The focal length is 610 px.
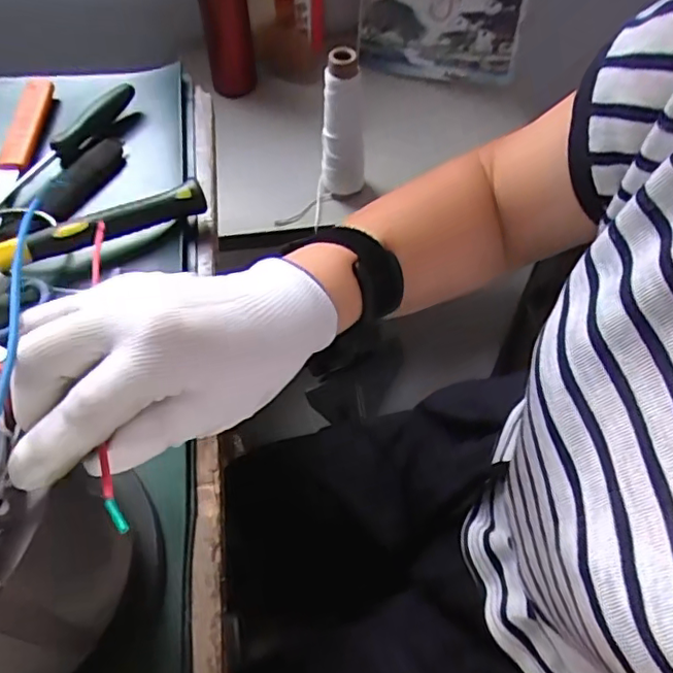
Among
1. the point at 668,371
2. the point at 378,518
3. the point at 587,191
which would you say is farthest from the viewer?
the point at 378,518

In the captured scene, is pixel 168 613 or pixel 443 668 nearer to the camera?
pixel 168 613

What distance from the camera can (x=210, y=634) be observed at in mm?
340

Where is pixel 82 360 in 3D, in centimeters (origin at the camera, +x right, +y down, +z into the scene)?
(-9.2, 0.9, 22.1)

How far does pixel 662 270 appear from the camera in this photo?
0.835 feet

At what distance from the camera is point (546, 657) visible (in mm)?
402

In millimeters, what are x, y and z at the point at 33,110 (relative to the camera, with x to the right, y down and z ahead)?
(-305, -227, 613)

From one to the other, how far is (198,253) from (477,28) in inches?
24.00

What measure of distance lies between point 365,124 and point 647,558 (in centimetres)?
59.9

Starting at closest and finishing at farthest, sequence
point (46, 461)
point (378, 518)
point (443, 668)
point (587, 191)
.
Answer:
point (46, 461) < point (587, 191) < point (443, 668) < point (378, 518)

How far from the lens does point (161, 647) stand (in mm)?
331

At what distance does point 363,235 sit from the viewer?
0.314 metres

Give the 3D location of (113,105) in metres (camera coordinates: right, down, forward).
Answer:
(-0.230, -0.238, 0.629)

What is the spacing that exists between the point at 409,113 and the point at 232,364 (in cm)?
67.7

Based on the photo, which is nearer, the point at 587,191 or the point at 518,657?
the point at 587,191

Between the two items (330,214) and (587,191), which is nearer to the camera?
(587,191)

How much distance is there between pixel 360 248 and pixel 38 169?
392 millimetres

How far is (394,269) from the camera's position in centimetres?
31.7

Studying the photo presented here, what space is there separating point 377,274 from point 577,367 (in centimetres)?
10.6

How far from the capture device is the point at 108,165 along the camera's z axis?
1.876ft

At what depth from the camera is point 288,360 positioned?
10.34 inches

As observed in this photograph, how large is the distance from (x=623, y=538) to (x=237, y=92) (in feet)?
3.615

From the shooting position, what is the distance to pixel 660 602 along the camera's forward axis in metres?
0.234
